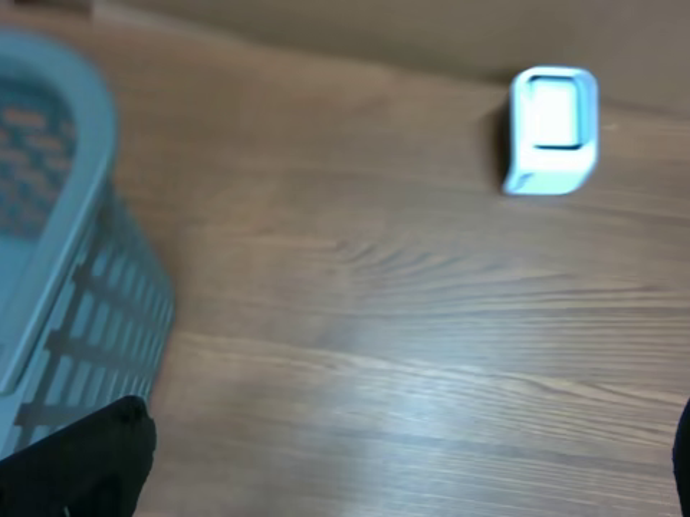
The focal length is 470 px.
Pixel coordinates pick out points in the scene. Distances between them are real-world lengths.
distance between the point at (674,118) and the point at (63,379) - 29 inches
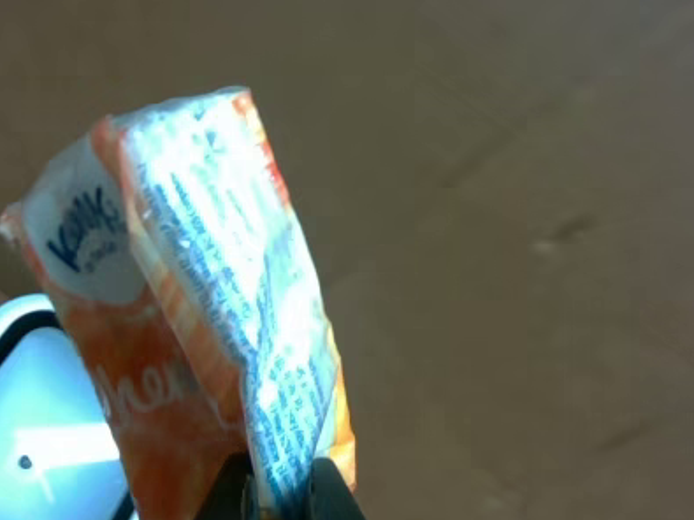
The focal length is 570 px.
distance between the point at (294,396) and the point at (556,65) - 6 inches
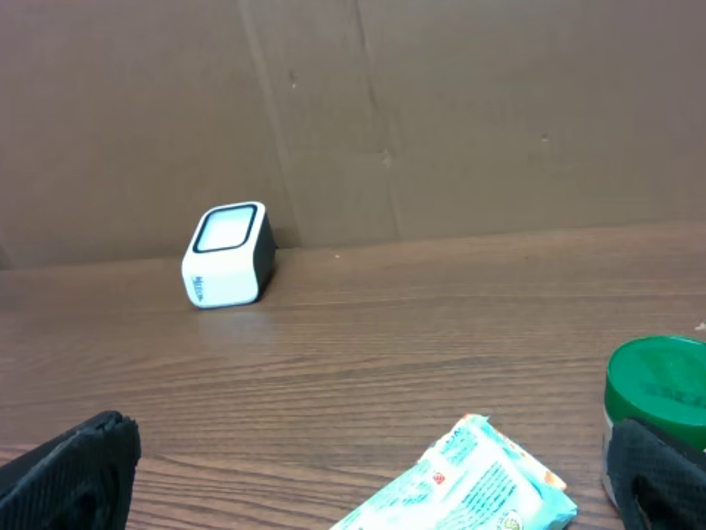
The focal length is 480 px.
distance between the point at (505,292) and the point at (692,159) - 11 inches
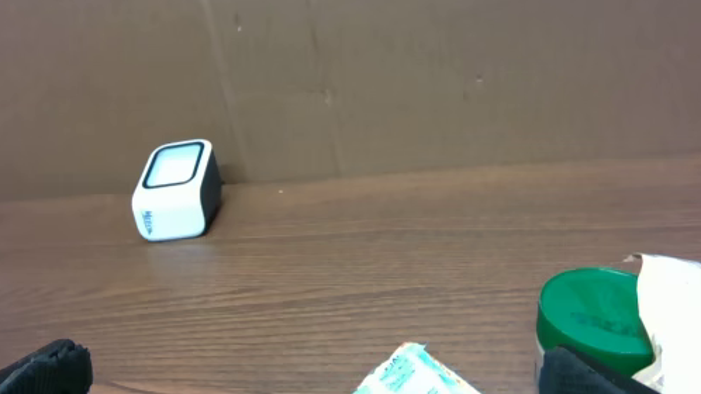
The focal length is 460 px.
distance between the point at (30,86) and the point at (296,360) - 26 inches
